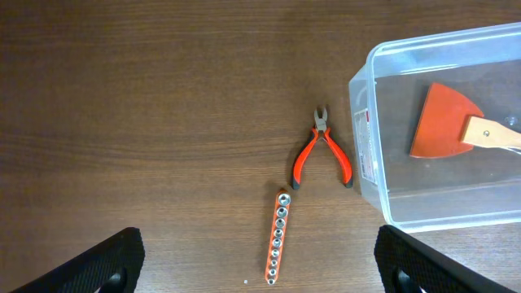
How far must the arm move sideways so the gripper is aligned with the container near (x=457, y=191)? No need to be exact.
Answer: 262 mm to the right.
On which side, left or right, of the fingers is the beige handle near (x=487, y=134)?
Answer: Right.
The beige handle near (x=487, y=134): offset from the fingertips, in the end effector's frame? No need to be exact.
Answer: 291 mm to the right, 62 mm down and 240 mm forward.
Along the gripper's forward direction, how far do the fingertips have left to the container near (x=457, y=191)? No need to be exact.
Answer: Around 218 mm.
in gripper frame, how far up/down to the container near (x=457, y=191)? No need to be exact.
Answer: 136 mm down.
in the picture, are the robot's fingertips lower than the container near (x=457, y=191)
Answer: Yes.
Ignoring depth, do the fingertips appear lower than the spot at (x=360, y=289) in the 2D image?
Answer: No.
